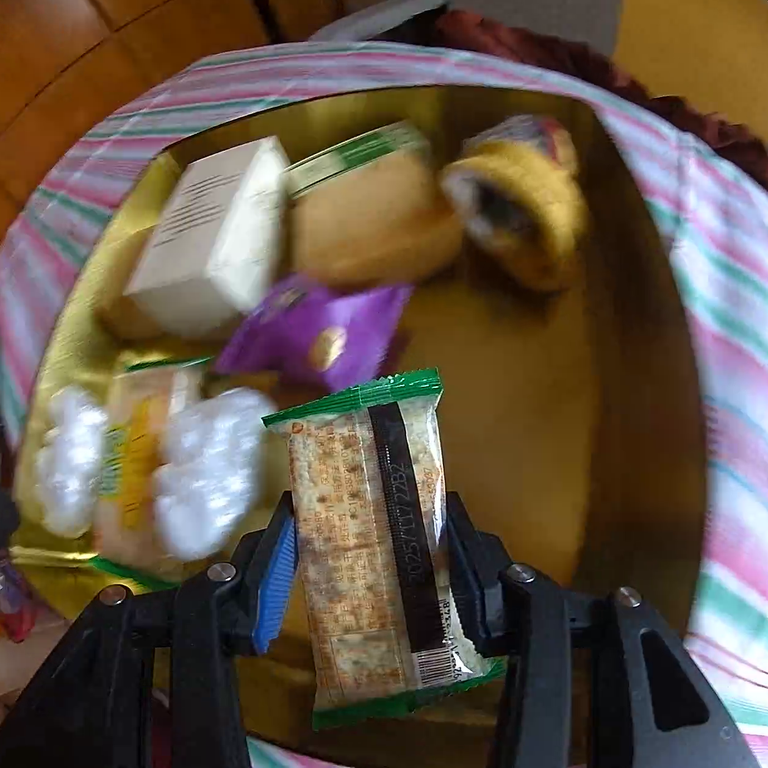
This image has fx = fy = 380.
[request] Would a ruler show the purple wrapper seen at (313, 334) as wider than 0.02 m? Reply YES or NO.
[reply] YES
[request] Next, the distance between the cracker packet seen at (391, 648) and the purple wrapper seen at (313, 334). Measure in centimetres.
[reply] 10.2 cm
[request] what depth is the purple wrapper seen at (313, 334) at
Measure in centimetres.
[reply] 12.5 cm
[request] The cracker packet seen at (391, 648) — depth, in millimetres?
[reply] 88 mm
